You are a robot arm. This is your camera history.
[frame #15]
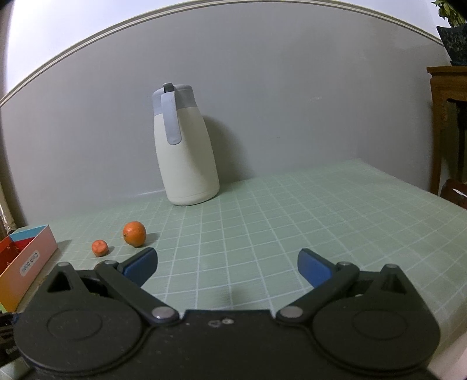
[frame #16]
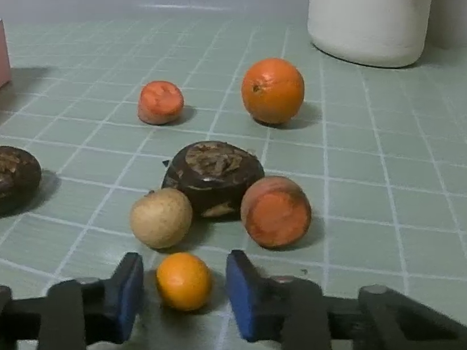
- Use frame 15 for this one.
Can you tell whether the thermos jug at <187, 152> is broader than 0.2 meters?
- No
